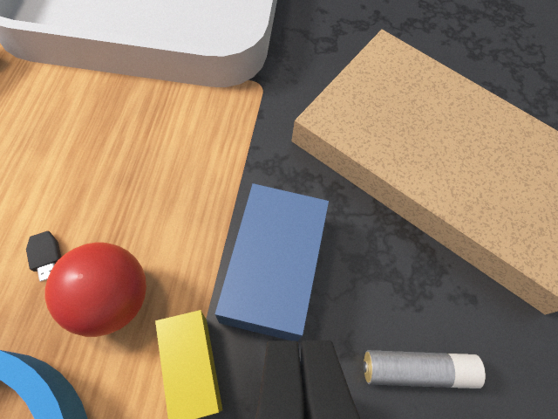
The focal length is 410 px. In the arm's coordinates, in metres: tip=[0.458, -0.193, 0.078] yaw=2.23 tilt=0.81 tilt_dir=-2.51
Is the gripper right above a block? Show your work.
Block: pixel (187, 367)
Going straight down, the gripper lands at: (283, 371)
Offset right in the picture ~ -0.039 m
Offset up in the picture ~ 0.001 m
Picture right, in the arm's axes = (cos(yaw), sin(yaw)) = (cos(2.23), sin(2.23)) = (-0.612, 0.790)
Picture up, in the arm's axes = (-sin(yaw), cos(yaw)) = (-0.790, -0.612)
Move = offset right * picture right + offset up * picture up = -0.039 * (-0.612, 0.790) + 0.001 * (-0.790, -0.612) = (0.023, -0.031) m
New position = tip + move = (0.458, -0.193) + (0.023, -0.031) = (0.481, -0.224) m
Distance to move = sqrt(0.023**2 + (-0.031)**2) = 0.039 m
Lined up (within 0.02 m)? 0.039 >= 0.02, so no
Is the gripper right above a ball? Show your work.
Ball: pixel (95, 289)
Going straight down, the gripper lands at: (283, 371)
Offset right in the picture ~ -0.075 m
Offset up in the picture ~ 0.029 m
Picture right, in the arm's axes = (cos(yaw), sin(yaw)) = (cos(2.23), sin(2.23)) = (-0.612, 0.790)
Picture up, in the arm's axes = (-sin(yaw), cos(yaw)) = (-0.790, -0.612)
Move = offset right * picture right + offset up * picture up = -0.075 * (-0.612, 0.790) + 0.029 * (-0.790, -0.612) = (0.023, -0.077) m
New position = tip + move = (0.458, -0.193) + (0.023, -0.077) = (0.481, -0.270) m
Distance to move = sqrt(0.023**2 + (-0.077)**2) = 0.080 m
Lined up (within 0.02 m)? 0.080 >= 0.02, so no
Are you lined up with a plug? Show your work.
Plug: pixel (43, 254)
Going straight down, the gripper lands at: (283, 371)
Offset right in the picture ~ -0.115 m
Offset up in the picture ~ 0.052 m
Picture right, in the arm's axes = (cos(yaw), sin(yaw)) = (cos(2.23), sin(2.23)) = (-0.612, 0.790)
Picture up, in the arm's axes = (-sin(yaw), cos(yaw)) = (-0.790, -0.612)
Move = offset right * picture right + offset up * picture up = -0.115 * (-0.612, 0.790) + 0.052 * (-0.790, -0.612) = (0.029, -0.123) m
New position = tip + move = (0.458, -0.193) + (0.029, -0.123) = (0.487, -0.316) m
Distance to move = sqrt(0.029**2 + (-0.123)**2) = 0.126 m
Lined up (within 0.02 m)? 0.126 >= 0.02, so no
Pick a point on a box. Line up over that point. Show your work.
Box: pixel (445, 161)
Going straight down, the gripper lands at: (283, 371)
Offset right in the picture ~ 0.084 m
Offset up in the picture ~ 0.100 m
Picture right, in the arm's axes = (cos(yaw), sin(yaw)) = (cos(2.23), sin(2.23)) = (-0.612, 0.790)
Picture up, in the arm's axes = (-sin(yaw), cos(yaw)) = (-0.790, -0.612)
Move = offset right * picture right + offset up * picture up = 0.084 * (-0.612, 0.790) + 0.100 * (-0.790, -0.612) = (-0.130, 0.005) m
New position = tip + move = (0.458, -0.193) + (-0.130, 0.005) = (0.328, -0.188) m
Distance to move = sqrt((-0.130)**2 + 0.005**2) = 0.130 m
Lined up before the move (within 0.02 m)? 0.130 >= 0.02, so no
